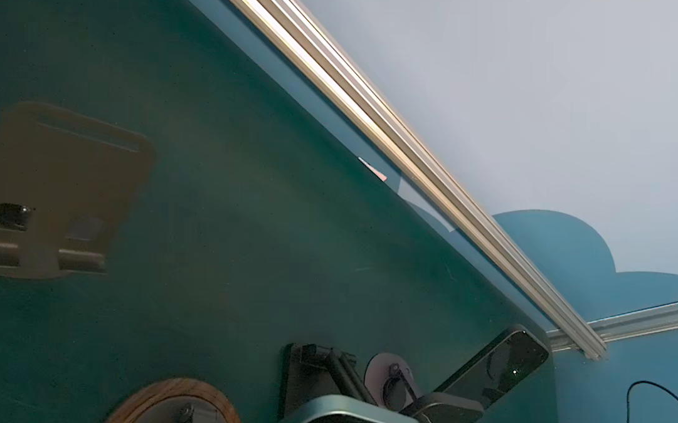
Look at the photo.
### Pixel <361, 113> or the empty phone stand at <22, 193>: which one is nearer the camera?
empty phone stand at <22, 193>

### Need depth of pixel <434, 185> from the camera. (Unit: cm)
49.3

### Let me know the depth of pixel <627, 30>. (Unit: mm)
350

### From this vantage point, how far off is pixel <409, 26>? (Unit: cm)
39.8

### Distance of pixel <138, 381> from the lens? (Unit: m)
0.285

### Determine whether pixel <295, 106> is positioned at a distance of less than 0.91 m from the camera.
yes

